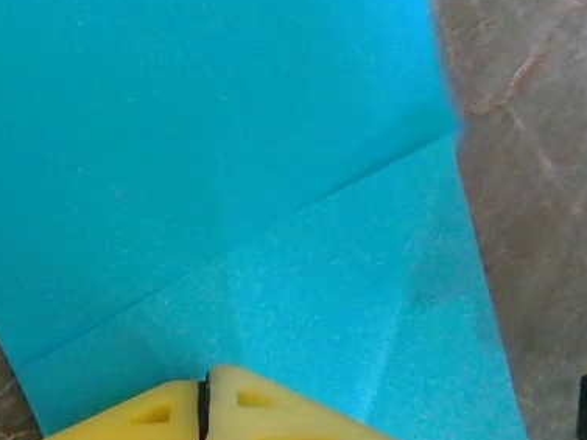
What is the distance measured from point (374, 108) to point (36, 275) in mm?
69

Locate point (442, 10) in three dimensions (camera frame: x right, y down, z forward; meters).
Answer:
(0.030, -0.043, 0.128)

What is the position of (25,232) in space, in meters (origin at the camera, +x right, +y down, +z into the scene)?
(-0.037, 0.002, 0.082)

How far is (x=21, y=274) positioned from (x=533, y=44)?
0.123 metres

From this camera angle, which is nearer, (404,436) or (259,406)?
(259,406)

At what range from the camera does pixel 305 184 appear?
0.361 feet

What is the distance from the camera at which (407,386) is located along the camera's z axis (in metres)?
0.130

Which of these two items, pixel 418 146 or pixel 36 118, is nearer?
pixel 36 118

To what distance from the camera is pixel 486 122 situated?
138mm

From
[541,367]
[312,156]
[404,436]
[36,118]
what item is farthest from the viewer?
[541,367]

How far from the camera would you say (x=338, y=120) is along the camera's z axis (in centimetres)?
11.3

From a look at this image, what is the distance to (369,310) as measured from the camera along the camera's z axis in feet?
0.400

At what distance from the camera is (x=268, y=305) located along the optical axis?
0.107m

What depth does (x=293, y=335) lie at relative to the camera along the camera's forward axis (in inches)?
4.38

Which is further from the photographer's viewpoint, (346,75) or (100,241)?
(346,75)

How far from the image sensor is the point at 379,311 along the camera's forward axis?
0.123 m

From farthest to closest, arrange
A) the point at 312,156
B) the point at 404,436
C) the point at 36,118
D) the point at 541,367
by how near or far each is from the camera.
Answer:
1. the point at 541,367
2. the point at 404,436
3. the point at 312,156
4. the point at 36,118

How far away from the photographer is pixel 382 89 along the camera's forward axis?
119 millimetres

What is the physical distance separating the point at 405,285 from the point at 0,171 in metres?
0.081

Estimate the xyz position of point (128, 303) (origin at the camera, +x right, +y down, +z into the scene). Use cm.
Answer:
(-2.5, 1.3, 9.2)

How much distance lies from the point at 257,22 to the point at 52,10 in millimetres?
35

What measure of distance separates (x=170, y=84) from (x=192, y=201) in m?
0.019

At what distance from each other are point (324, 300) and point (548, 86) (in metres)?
0.080
